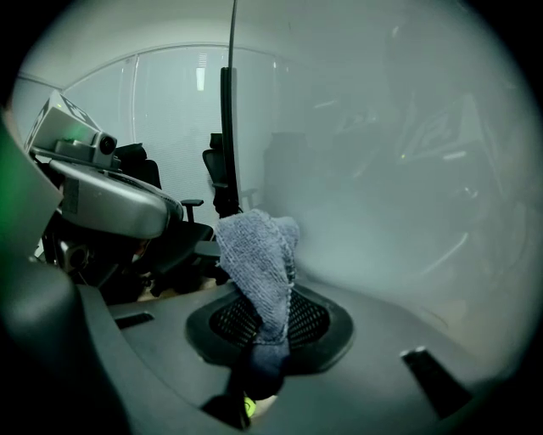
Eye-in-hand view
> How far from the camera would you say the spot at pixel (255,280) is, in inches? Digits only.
2.9
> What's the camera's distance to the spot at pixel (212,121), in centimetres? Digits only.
98.8
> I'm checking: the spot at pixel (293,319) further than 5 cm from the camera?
yes
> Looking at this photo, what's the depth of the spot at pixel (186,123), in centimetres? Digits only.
89.3
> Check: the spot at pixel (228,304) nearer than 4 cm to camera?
no
